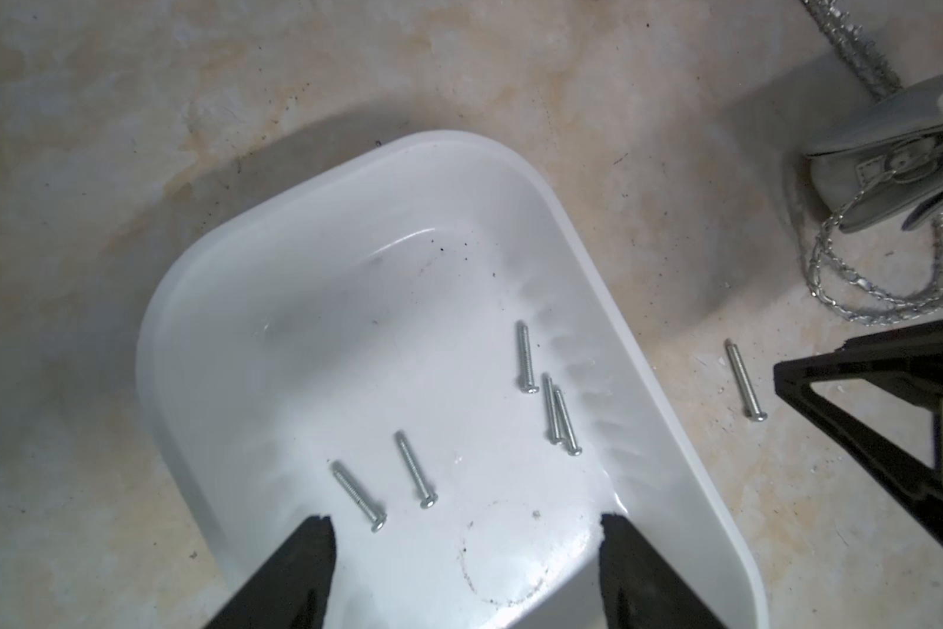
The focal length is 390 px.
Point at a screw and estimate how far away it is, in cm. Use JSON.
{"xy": [375, 513], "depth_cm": 19.1}
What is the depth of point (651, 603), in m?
0.069
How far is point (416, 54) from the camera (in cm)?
22.9
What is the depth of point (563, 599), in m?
0.201
